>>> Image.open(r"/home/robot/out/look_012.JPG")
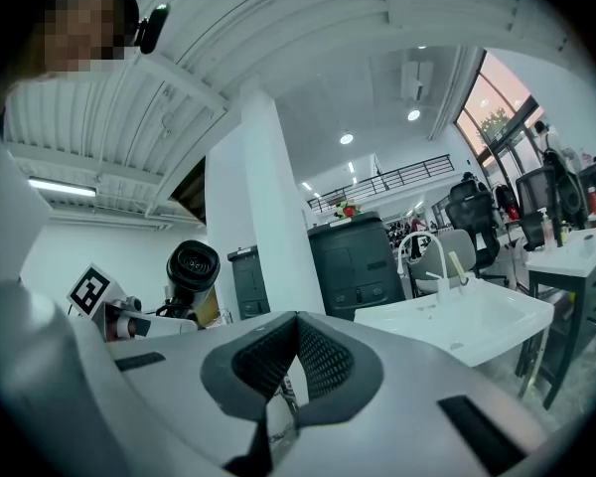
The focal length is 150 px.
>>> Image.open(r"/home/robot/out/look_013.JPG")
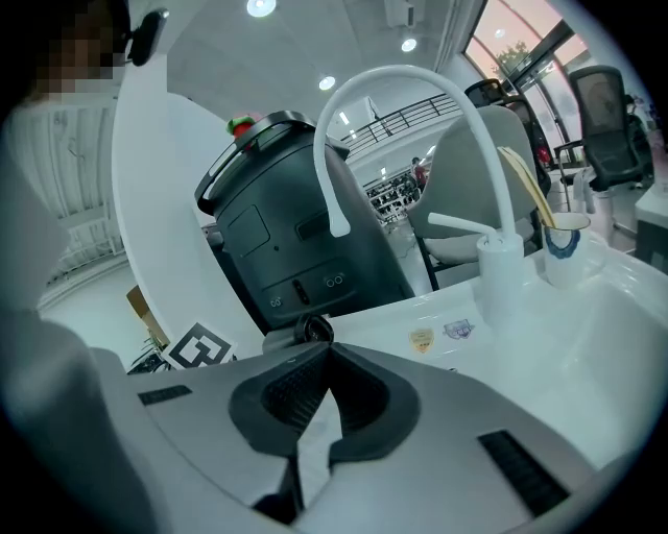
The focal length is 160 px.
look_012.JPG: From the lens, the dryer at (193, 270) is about 166mm away.
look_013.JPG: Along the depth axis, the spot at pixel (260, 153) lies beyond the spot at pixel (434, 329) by 179mm.
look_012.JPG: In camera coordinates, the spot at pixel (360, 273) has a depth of 868mm.
